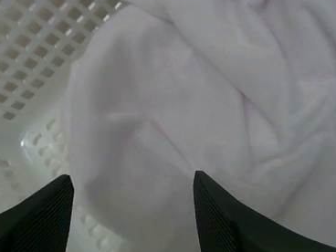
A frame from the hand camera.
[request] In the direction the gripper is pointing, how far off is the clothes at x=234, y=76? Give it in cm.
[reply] 4.5 centimeters or so.
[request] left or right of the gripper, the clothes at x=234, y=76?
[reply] My answer: right.
